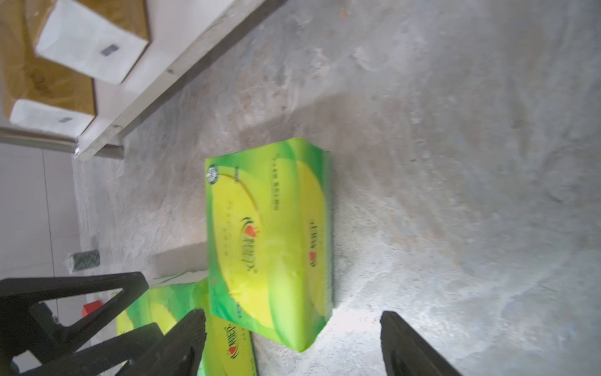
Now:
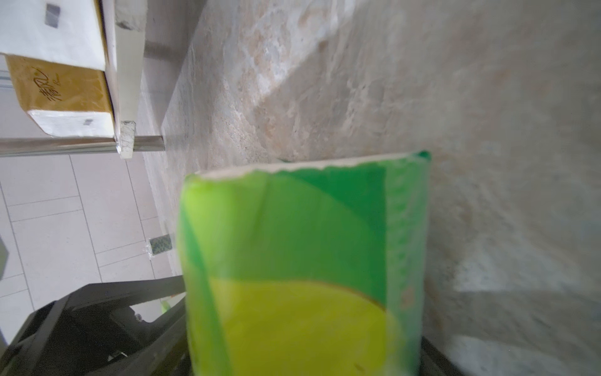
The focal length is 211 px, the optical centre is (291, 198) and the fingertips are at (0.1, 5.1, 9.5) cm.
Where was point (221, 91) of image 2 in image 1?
[212, 118]
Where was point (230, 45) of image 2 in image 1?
[226, 94]
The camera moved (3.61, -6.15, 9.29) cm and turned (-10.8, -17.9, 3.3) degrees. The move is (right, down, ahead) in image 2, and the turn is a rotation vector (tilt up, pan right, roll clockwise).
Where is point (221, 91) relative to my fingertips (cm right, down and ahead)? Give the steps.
In image 1: (212, 118)
Lens distortion: small
With the camera's turn undone = (212, 118) rotated by (10.8, 17.9, -3.3) degrees = (272, 79)
Shift in x = 272 − 221 = 51 px
Pixels from centre = 272 − 291 = -19 px
Depth = (focal length × move right − pixels from centre × move ahead) ÷ shift = (211 × 3.61 − (-19) × 9.29) ÷ 51 = (761.71 − (-176.51)) ÷ 51 = 938.22 ÷ 51 = 18.4 cm
Right of the camera ≈ -6.0 cm
Down from the camera ≈ -8.8 cm
From the fingertips = (right, down, depth) − fingertips = (-6.0, -8.8, 18.4) − (0.1, 5.1, 9.5) = (-6.1, -13.9, 8.9) cm
Between the fingers? no
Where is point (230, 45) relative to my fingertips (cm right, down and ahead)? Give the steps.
In image 1: (226, 94)
Lens distortion: small
With the camera's turn undone = (226, 94) rotated by (10.8, 17.9, -3.3) degrees = (283, 49)
Shift in x = 283 − 230 = 53 px
Pixels from centre = 283 − 291 = -8 px
Depth = (focal length × move right − pixels from centre × move ahead) ÷ shift = (211 × 3.61 − (-8) × 9.29) ÷ 53 = (761.71 − (-74.32)) ÷ 53 = 836.03 ÷ 53 = 15.8 cm
Right of the camera ≈ -4.5 cm
Down from the camera ≈ -10.7 cm
From the fingertips = (right, down, depth) − fingertips = (-4.5, -10.7, 15.8) − (0.1, 5.1, 9.5) = (-4.6, -15.8, 6.3) cm
Between the fingers? no
